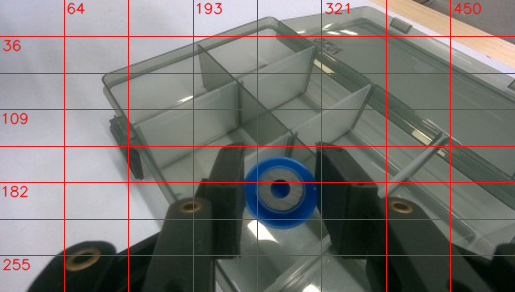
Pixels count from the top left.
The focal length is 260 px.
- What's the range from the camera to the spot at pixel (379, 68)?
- 0.23 metres
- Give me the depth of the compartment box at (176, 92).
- 0.19 metres
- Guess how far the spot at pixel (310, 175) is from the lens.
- 0.09 metres
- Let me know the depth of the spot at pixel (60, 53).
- 0.23 metres
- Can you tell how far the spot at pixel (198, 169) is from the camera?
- 0.17 metres
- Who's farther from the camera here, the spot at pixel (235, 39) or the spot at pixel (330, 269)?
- the spot at pixel (235, 39)
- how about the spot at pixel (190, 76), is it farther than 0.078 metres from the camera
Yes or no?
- yes
